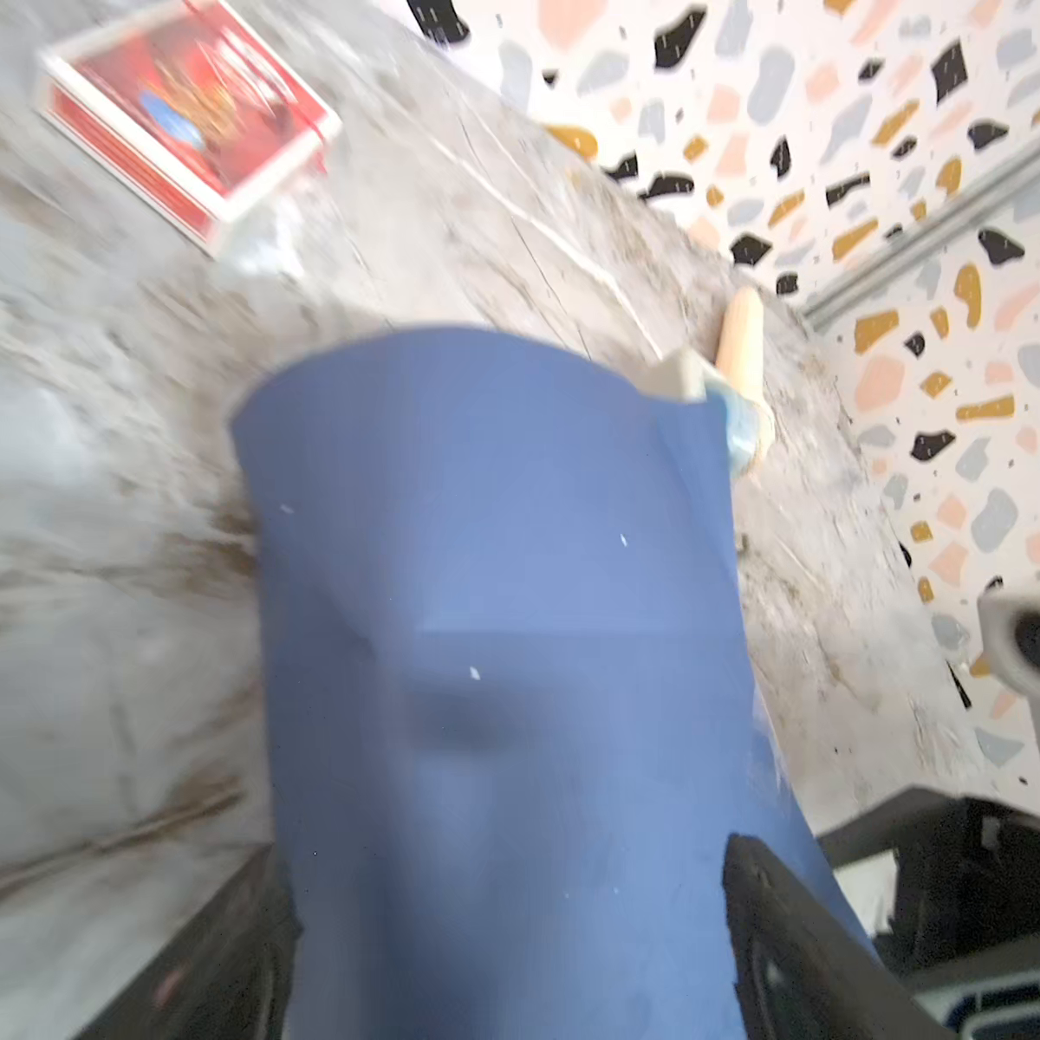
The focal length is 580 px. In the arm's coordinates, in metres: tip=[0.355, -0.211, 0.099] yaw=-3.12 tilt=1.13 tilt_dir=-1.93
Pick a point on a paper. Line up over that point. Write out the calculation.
Paper: pixel (504, 586)
Spot straight below the gripper: (468, 890)
Gap right in the picture ≈ 0.003 m
Gap up in the picture ≈ 0.055 m
Picture right, in the arm's axes = (cos(yaw), sin(yaw)) = (cos(-3.12), sin(-3.12)) = (-1.000, -0.022)
Picture up, in the arm's axes = (-sin(yaw), cos(yaw)) = (0.022, -1.000)
Move = gap right × picture right + gap up × picture up = 0.003 × (-1.000, -0.022) + 0.055 × (0.022, -1.000) = (-0.002, -0.055) m
Target = tip + move = (0.355, -0.211) + (-0.002, -0.055) = (0.353, -0.266) m
Distance to move = √((-0.002)² + (-0.055)²) = 0.055 m
Lined up already (within 0.02 m)? 0.055 ≥ 0.02, so no
